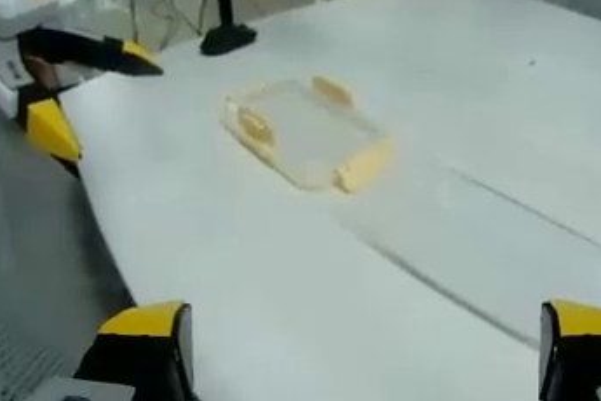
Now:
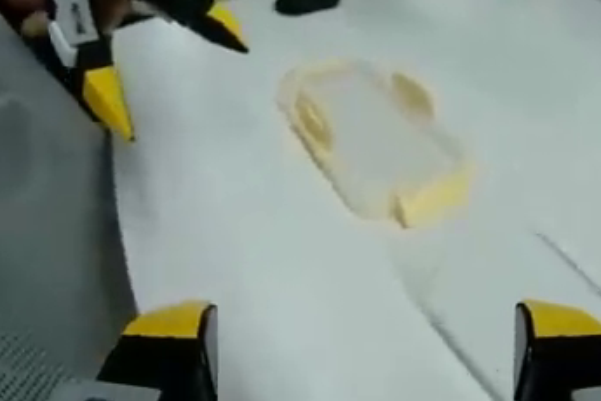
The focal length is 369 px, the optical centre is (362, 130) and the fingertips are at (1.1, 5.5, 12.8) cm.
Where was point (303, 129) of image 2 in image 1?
[247, 137]
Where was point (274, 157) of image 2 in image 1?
[222, 163]
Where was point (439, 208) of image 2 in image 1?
[375, 174]
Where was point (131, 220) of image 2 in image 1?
[109, 229]
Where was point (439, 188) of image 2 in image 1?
[371, 159]
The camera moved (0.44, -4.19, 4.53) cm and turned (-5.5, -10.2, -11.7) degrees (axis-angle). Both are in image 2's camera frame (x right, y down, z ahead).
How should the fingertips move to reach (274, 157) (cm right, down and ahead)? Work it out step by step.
Same point in image 1: (222, 163)
Lens distortion: small
With the camera's turn undone = (222, 163) rotated by (5.5, 10.2, 11.7) degrees = (293, 106)
Shift in y = 106 - 157 = -51 px
Pixels from centre = 106 - 130 = -24 px
Depth = (focal length * move down - pixels from centre * move ahead) / shift = (369 * (-4.19) - (-24) * 4.53) / (-51) = (-1546.11 - (-108.72)) / (-51) = -1437.39 / (-51) = 28.2 cm
Right of the camera: about -6.9 cm
Down from the camera: about 2.1 cm
From the fingertips = (right, down, depth) - fingertips = (-6.9, 2.1, 28.2) - (1.1, 5.5, 12.8) = (-8.0, -3.4, 15.4) cm
Between the fingers? no
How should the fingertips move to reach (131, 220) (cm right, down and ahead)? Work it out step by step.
Same point in image 1: (109, 229)
Lens distortion: too large to triangulate
Estimated depth: about 22.0 cm
Right of the camera: about -16.5 cm
Down from the camera: about 6.4 cm
From the fingertips = (right, down, depth) - fingertips = (-16.5, 6.4, 22.0) - (1.1, 5.5, 12.8) = (-17.6, 0.9, 9.2) cm
Between the fingers? no
